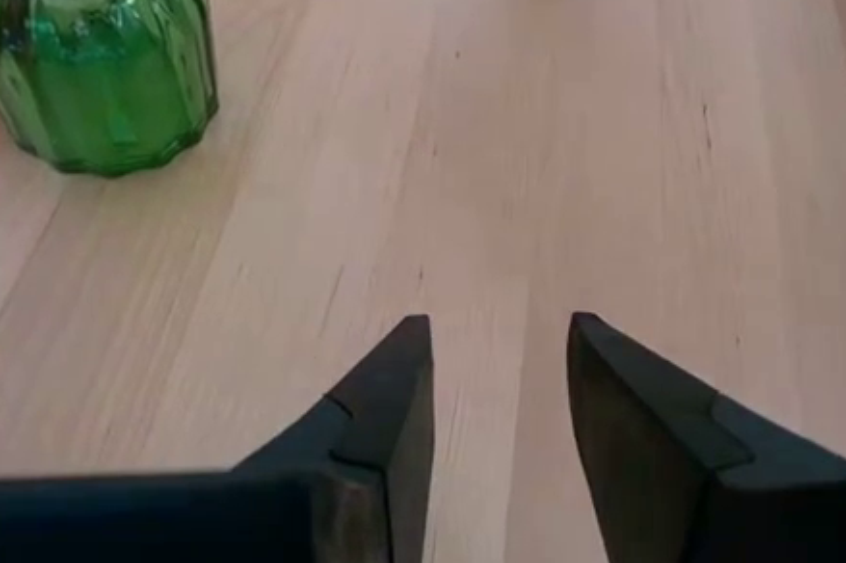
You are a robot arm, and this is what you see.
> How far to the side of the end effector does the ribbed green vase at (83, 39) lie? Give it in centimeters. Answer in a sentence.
To line the gripper up with the ribbed green vase at (83, 39), it needs to move 9.7 cm left.
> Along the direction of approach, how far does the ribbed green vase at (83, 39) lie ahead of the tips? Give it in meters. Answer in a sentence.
Only counting the approach direction, the ribbed green vase at (83, 39) is forward of the fingertip plane by 0.065 m.
